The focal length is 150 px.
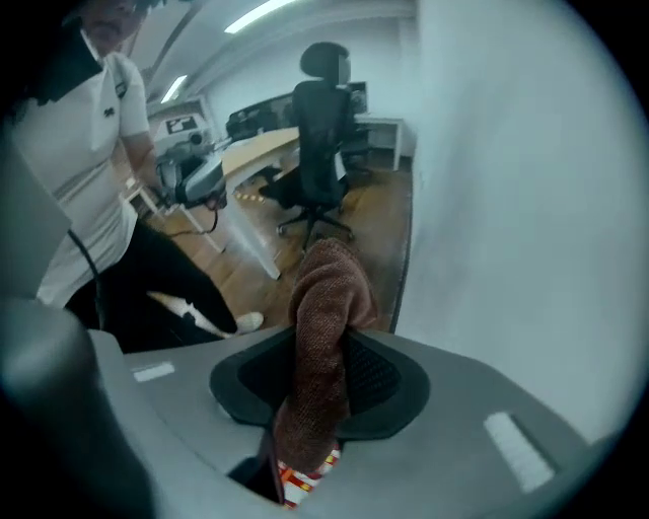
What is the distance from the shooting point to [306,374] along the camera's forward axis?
80mm

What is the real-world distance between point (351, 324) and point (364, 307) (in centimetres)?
1.5

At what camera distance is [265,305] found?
93.5 cm

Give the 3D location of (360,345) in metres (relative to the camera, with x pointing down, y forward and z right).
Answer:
(0.048, 0.077, 0.019)

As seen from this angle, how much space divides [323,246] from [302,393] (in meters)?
0.101

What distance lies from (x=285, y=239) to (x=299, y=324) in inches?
48.04

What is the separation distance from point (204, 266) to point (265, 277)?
2.389ft

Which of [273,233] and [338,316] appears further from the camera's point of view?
[273,233]

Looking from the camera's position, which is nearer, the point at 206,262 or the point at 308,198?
the point at 308,198

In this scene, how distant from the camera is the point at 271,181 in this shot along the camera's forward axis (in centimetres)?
77.9

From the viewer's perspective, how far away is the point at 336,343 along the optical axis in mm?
84

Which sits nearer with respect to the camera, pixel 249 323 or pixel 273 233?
pixel 249 323

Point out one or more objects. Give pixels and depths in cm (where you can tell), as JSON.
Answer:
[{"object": "office chair", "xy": [320, 131], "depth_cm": 59.0}, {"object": "desk", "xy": [253, 152]}]

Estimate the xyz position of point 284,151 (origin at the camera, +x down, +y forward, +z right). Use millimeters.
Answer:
(-514, 644, -198)

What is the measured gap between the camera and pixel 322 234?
4.067 feet

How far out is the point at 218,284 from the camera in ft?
3.548

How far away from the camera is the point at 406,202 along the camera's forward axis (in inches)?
54.26

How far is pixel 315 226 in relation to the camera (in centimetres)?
129.8
